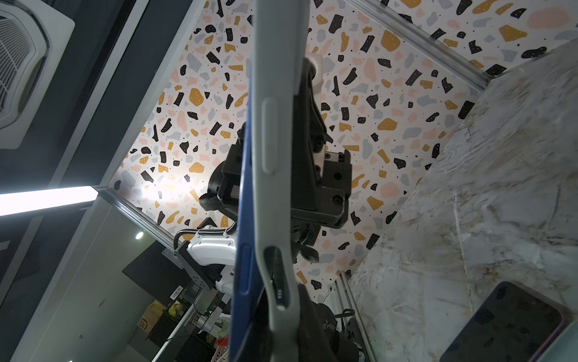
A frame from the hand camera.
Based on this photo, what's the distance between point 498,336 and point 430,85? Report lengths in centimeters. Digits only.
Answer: 66.4
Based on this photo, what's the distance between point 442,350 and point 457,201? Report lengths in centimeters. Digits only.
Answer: 27.8
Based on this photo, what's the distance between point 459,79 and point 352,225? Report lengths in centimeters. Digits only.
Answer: 56.3
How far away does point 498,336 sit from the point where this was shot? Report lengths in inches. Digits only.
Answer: 9.8
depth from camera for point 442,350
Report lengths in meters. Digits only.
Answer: 0.299
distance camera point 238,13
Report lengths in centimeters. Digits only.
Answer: 74.4
